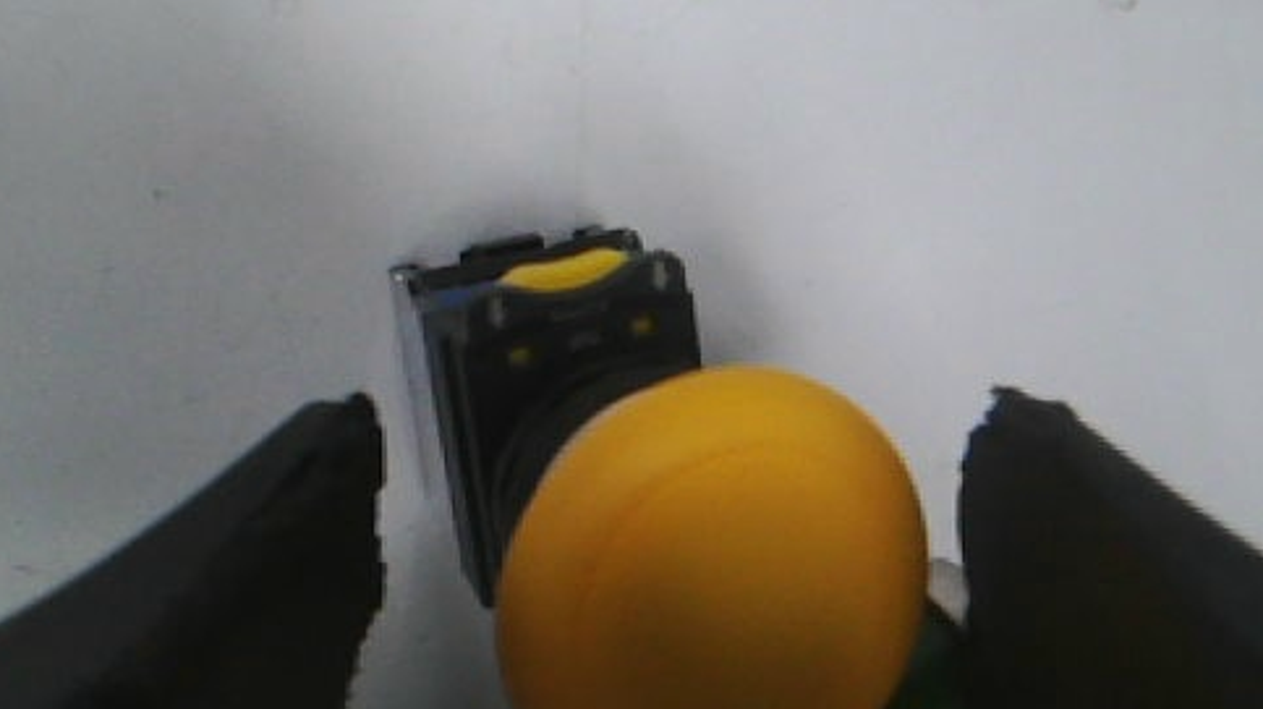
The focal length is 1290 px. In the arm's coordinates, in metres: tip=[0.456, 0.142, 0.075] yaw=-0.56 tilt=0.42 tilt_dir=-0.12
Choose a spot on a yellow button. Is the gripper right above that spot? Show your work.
Yellow button: pixel (712, 589)
Going straight down, the gripper lands at: (677, 562)
Offset right in the image ≈ -0.001 m
Offset up in the image ≈ 0.004 m
Image right, in the arm's axes = (cos(yaw), sin(yaw)) = (cos(-0.56), sin(-0.56)) = (0.847, -0.531)
Image up, in the arm's axes = (-sin(yaw), cos(yaw)) = (0.531, 0.847)
Move = offset right · image right + offset up · image up = -0.001 · (0.847, -0.531) + 0.004 · (0.531, 0.847) = (0.001, 0.004) m
New position = tip + move = (0.456, 0.142) + (0.001, 0.004) = (0.457, 0.146) m
Length of the move = √(0.001² + 0.004²) = 0.004 m
Lined up (within 0.02 m)? 0.004 < 0.02, so yes
